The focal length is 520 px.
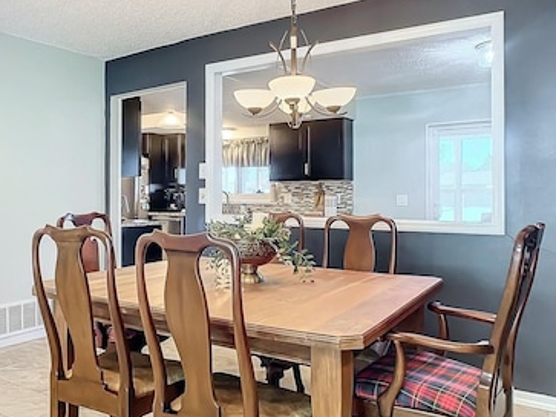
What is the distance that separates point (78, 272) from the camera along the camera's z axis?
1.76 m

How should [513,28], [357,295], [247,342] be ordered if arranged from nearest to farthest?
[247,342] < [357,295] < [513,28]

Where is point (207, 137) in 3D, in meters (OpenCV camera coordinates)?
(-0.60, -0.59, 4.32)

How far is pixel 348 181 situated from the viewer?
6.67m

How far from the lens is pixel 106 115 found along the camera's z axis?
4.90m

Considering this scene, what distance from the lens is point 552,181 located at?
309 cm

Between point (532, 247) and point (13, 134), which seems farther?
point (13, 134)

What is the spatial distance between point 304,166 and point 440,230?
3.29m

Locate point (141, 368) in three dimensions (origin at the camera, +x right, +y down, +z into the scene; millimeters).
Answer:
(-541, 632, 2029)

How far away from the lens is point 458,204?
250 inches

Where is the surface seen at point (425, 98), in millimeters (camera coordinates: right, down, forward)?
(1687, -1282, 6345)

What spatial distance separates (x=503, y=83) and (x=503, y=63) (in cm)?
12

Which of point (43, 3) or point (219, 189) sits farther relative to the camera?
point (219, 189)

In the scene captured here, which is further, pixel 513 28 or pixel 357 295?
pixel 513 28

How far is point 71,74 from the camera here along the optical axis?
14.9ft

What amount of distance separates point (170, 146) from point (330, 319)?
6.84m

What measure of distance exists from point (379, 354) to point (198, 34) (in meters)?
2.88

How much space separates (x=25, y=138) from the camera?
413cm

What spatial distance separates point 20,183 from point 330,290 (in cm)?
300

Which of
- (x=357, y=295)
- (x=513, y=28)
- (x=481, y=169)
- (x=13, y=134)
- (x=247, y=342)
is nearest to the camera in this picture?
(x=247, y=342)

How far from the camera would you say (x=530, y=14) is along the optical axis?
313 centimetres

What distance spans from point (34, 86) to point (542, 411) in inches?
167

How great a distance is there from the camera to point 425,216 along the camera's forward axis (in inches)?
256
